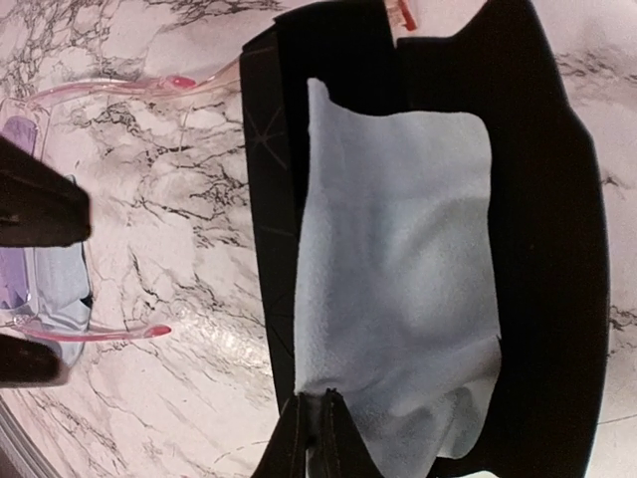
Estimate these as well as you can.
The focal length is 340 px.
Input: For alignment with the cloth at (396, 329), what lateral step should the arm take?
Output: 2.5 cm right.
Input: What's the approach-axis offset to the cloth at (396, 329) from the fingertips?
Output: 1.6 cm.
